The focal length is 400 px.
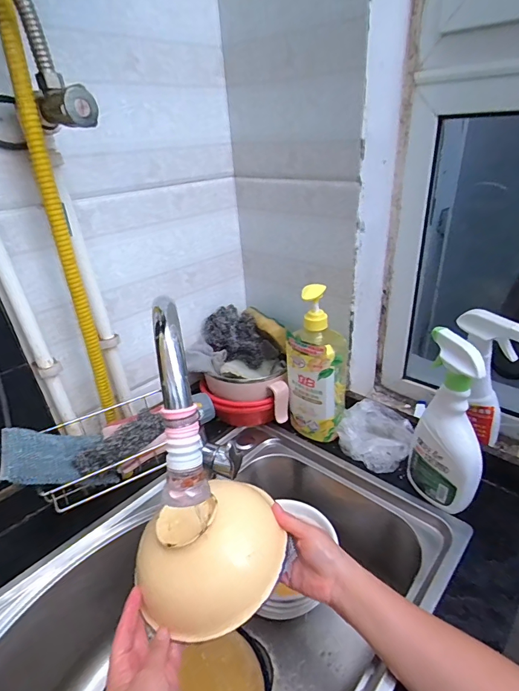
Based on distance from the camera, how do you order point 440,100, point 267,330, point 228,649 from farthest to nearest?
point 440,100 → point 267,330 → point 228,649

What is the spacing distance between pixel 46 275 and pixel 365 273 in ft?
1.515

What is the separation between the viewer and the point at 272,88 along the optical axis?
611 mm

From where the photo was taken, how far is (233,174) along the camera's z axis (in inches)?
28.30

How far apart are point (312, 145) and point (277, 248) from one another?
174mm

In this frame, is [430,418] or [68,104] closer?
[68,104]

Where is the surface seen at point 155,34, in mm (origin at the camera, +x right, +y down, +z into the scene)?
(-134, -406, 566)

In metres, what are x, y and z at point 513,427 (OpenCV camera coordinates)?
(0.431, 0.140, 0.632)

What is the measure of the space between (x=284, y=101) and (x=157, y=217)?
9.94 inches

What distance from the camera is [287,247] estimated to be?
2.295 ft

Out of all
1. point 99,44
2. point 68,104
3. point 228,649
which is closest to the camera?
point 68,104

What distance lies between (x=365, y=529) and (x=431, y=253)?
0.873 metres

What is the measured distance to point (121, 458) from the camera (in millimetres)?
460

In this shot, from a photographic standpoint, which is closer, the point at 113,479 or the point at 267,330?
the point at 113,479

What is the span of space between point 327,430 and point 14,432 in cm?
44.7

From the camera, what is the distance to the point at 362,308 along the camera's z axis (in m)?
0.687

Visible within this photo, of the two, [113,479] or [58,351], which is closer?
[113,479]

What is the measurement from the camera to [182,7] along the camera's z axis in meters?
0.582

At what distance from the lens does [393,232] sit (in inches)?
25.88

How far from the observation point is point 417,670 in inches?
13.15

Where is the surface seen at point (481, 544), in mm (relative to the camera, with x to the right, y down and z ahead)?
(289, 259, 476)

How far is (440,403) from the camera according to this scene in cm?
49.4

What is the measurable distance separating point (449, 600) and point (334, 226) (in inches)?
20.64
